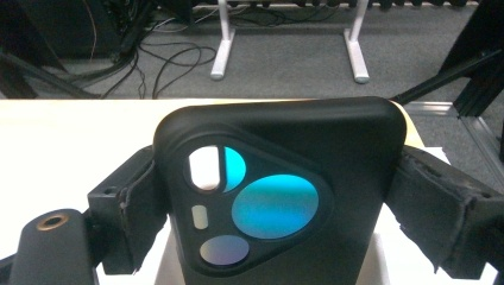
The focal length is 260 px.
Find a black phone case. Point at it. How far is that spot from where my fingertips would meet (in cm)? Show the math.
Where the fingertips would meet: pixel (271, 157), depth ≈ 11.2 cm
Black phone case: pixel (279, 196), depth ≈ 8.3 cm
Ahead = object depth - fingertip depth = 8.3 - 11.2 = -2.9 cm
Right of the fingertips ≈ 0.0 cm
Down from the fingertips ≈ 1.1 cm
Straight-line distance = √(ahead² + right² + down²) = √((-2.9)² + 0.0² + 1.1²) = 3.1 cm
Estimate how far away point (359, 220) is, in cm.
9.0
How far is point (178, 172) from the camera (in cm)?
7.6
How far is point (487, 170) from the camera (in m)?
1.011
